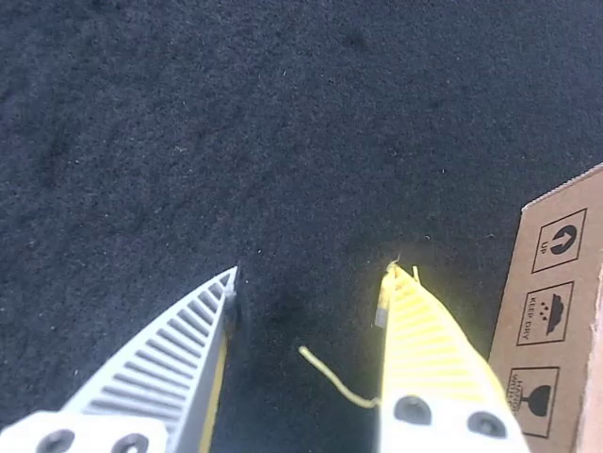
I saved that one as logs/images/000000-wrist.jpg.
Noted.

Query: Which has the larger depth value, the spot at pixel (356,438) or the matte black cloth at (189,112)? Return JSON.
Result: {"estimate": "matte black cloth at (189,112)"}
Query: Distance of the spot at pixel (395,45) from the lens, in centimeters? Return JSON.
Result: {"estimate_cm": 22.3}
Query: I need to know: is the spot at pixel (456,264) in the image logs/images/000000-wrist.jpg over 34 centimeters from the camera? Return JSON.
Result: {"estimate": false}
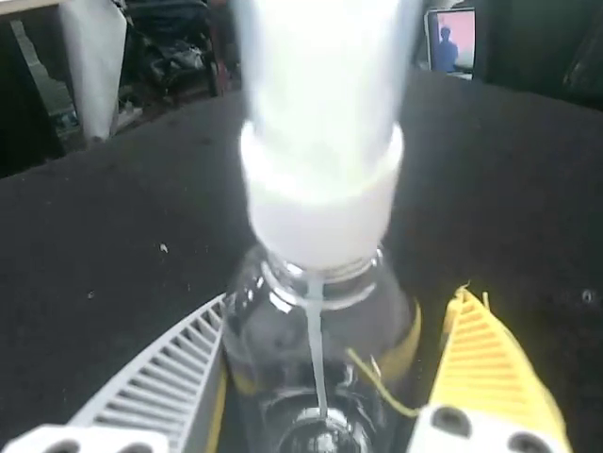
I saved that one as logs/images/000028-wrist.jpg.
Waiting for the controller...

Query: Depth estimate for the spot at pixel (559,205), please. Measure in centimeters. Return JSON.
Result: {"estimate_cm": 25.4}
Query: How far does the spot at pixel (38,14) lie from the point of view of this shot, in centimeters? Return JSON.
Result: {"estimate_cm": 113.8}
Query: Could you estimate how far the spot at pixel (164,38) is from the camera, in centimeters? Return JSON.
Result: {"estimate_cm": 163.4}
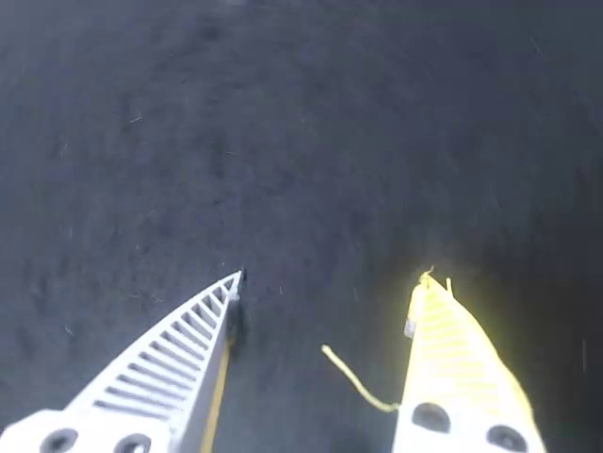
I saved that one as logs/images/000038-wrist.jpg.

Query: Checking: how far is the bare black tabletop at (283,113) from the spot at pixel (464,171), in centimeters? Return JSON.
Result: {"estimate_cm": 9.4}
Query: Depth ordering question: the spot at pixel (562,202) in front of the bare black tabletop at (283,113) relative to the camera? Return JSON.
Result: {"estimate": true}
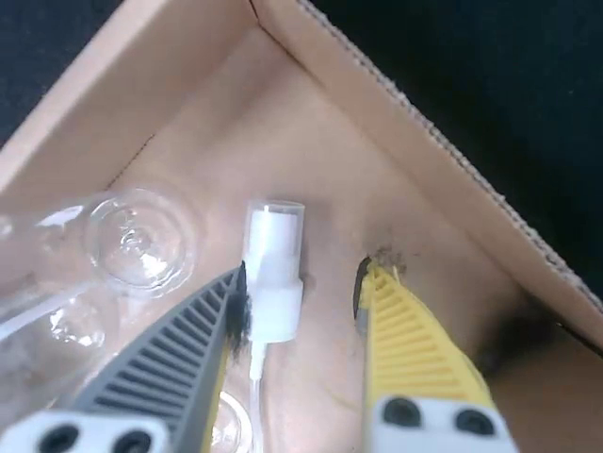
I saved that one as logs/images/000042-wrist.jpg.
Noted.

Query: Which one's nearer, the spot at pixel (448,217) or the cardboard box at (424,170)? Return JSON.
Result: {"estimate": "cardboard box at (424,170)"}
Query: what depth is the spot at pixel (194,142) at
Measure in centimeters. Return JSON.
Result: {"estimate_cm": 14.2}
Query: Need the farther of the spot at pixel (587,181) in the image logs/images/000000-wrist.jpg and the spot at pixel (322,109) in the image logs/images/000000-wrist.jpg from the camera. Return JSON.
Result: {"estimate": "spot at pixel (322,109) in the image logs/images/000000-wrist.jpg"}
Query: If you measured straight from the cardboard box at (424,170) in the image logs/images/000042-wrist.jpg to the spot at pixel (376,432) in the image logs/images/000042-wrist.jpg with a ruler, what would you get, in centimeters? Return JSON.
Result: {"estimate_cm": 6.9}
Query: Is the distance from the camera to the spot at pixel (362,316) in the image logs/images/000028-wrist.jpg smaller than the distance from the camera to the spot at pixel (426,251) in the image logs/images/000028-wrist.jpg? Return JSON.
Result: {"estimate": true}
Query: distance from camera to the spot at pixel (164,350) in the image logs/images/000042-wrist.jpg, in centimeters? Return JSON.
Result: {"estimate_cm": 9.7}
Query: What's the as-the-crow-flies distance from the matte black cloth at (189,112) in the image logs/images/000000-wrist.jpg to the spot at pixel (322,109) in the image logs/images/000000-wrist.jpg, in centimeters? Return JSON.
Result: {"estimate_cm": 6.0}
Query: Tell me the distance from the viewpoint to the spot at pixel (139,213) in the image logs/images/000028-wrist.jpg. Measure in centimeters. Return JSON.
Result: {"estimate_cm": 27.0}
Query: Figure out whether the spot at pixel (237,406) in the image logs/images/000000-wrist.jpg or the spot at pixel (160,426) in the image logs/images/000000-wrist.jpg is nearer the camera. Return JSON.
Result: {"estimate": "spot at pixel (160,426) in the image logs/images/000000-wrist.jpg"}
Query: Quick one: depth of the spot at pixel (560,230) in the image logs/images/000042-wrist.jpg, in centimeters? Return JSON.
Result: {"estimate_cm": 13.6}
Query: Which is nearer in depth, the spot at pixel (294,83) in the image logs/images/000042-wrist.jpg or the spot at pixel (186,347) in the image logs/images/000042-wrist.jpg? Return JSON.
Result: {"estimate": "spot at pixel (186,347) in the image logs/images/000042-wrist.jpg"}
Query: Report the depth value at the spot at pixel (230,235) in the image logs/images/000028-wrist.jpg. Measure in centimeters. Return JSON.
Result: {"estimate_cm": 24.9}
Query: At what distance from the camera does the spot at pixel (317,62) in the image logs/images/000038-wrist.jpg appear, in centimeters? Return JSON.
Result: {"estimate_cm": 22.6}
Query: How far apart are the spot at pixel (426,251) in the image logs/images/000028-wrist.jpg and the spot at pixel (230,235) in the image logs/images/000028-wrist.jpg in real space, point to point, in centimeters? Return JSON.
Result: {"estimate_cm": 10.9}
